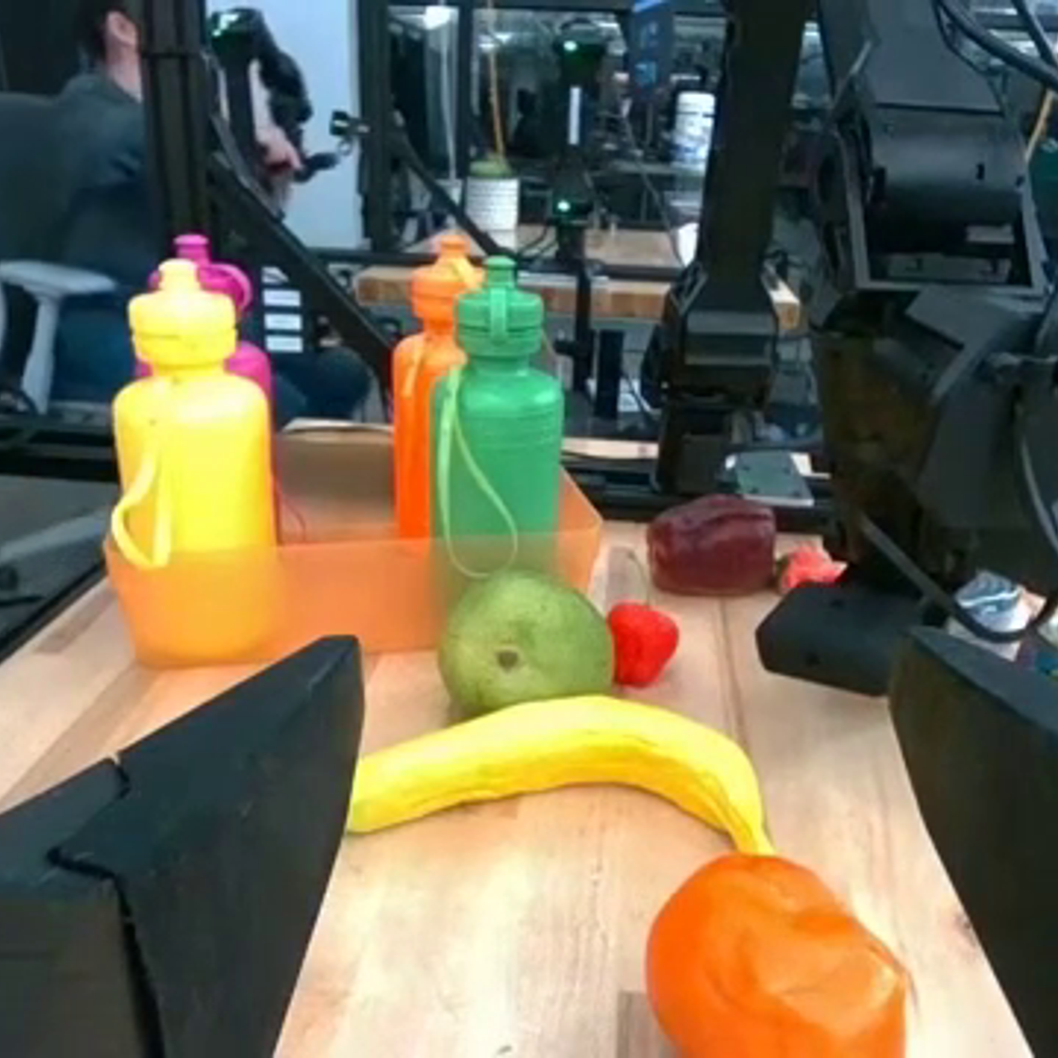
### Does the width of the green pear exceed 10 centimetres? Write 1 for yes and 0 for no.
0

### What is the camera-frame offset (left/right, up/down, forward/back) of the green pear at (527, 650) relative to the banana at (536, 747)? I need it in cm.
left by 0.5 centimetres, up by 3.6 centimetres and forward by 2.6 centimetres

